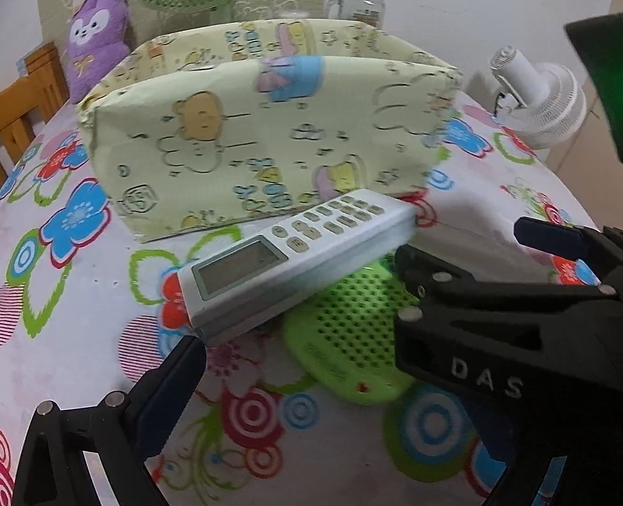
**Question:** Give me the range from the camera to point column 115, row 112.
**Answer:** 0.088 meters.

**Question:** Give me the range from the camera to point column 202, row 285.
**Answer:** 0.117 meters.

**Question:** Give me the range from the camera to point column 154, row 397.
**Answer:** 0.070 meters.

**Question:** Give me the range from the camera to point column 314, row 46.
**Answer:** 0.211 meters.

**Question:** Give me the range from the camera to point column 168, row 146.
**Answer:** 0.113 meters.

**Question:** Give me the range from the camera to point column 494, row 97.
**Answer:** 0.674 meters.

